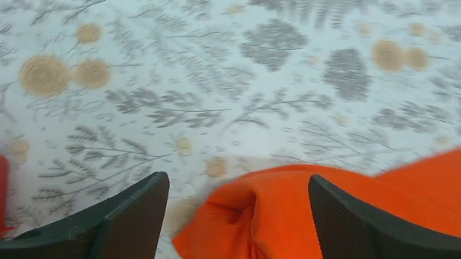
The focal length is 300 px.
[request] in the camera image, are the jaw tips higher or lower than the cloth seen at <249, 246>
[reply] Higher.
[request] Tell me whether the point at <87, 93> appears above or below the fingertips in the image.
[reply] Above.
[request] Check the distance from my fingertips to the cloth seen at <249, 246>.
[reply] 97 mm.
